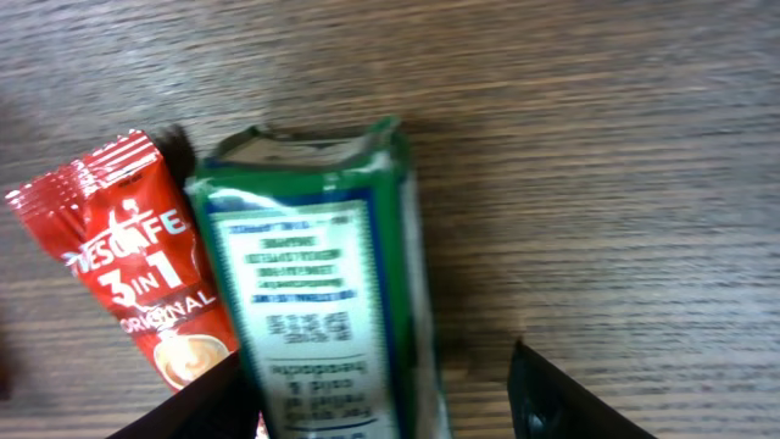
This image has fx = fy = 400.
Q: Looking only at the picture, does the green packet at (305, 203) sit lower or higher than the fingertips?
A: Higher
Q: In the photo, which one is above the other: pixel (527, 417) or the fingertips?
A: The fingertips
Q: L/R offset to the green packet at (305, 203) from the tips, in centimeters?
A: Left 1.2 centimeters
